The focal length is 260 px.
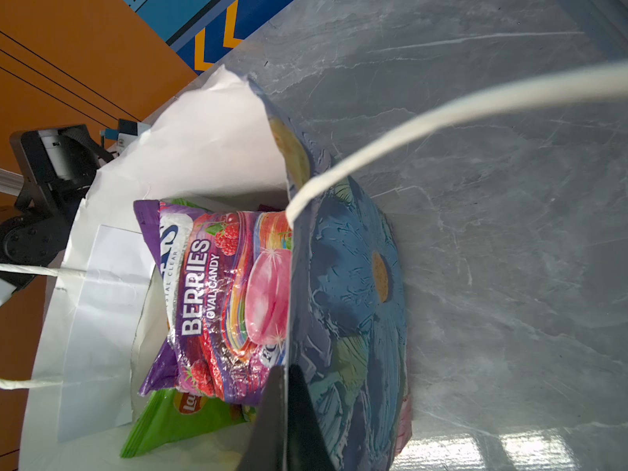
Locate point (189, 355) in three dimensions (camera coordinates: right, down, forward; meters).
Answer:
(-0.071, 0.064, 0.145)

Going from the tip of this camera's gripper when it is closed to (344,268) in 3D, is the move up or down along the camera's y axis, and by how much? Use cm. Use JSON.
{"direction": "up", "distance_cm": 3.2}

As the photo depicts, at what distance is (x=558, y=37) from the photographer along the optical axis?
0.315 metres

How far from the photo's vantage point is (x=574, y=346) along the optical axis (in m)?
0.264

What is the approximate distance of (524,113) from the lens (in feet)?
1.028

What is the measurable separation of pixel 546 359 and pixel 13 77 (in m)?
0.920

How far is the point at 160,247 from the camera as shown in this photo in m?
0.157

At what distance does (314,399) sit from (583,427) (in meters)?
0.288

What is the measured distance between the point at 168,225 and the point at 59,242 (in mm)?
203

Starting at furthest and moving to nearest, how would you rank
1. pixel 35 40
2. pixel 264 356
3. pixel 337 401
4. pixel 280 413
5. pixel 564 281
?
pixel 35 40, pixel 564 281, pixel 264 356, pixel 337 401, pixel 280 413

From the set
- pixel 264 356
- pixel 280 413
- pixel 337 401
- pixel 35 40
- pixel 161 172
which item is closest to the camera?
pixel 280 413

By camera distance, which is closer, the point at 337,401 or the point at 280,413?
the point at 280,413

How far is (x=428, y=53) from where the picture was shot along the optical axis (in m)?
0.366

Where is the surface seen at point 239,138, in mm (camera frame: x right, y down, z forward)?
(-41, -50, 140)

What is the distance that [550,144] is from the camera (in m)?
0.299

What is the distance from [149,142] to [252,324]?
112mm

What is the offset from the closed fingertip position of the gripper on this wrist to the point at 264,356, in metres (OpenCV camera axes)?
(-0.015, 0.011, 0.043)

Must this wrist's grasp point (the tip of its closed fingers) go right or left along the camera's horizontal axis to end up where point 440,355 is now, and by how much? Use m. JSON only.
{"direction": "right", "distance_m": 0.142}

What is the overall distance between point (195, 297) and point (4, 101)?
2.437ft

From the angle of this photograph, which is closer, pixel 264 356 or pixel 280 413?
pixel 280 413

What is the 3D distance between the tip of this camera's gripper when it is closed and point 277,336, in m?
0.042

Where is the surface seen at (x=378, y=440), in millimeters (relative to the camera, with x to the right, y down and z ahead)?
(33, 101, 147)

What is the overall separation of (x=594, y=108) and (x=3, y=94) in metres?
0.955

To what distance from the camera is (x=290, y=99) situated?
0.440 m

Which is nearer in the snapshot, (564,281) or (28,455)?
(28,455)

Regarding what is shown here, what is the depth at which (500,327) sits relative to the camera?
0.933ft

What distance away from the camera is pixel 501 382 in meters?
0.276
